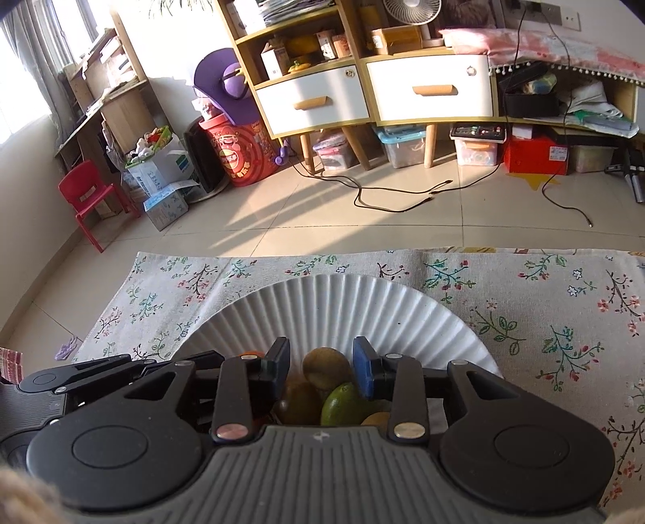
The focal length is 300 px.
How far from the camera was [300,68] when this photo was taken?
0.797 meters

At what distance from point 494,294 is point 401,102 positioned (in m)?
0.787

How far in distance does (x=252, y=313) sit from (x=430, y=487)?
170 millimetres

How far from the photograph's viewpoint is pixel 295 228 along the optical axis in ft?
2.970

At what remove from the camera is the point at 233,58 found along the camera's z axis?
2.922ft

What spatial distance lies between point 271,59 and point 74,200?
1.487 meters

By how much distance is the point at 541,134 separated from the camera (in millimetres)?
666

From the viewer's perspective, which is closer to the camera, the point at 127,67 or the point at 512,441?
the point at 512,441

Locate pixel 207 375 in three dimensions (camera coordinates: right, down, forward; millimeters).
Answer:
(-36, 33, 88)

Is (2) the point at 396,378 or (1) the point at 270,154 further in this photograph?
(1) the point at 270,154

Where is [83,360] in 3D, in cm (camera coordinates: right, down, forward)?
(-29.3, 10.7, 27.5)

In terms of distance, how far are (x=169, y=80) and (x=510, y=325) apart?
1683 mm

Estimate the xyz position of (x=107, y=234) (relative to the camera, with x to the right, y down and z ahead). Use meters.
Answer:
(-1.343, -0.250, 1.543)

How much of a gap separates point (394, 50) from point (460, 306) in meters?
0.800

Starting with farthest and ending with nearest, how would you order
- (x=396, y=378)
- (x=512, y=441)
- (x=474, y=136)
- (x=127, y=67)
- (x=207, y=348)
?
(x=127, y=67)
(x=474, y=136)
(x=207, y=348)
(x=396, y=378)
(x=512, y=441)

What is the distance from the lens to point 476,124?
0.754 meters

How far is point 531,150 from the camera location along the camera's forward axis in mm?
698

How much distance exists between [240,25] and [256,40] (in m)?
0.086

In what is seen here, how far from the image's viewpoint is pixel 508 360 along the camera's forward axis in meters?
0.153

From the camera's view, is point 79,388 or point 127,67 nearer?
point 79,388

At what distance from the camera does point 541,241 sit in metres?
0.589

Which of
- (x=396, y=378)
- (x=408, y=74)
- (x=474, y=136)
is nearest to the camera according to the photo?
(x=396, y=378)

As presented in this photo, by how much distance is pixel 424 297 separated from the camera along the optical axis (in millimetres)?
156
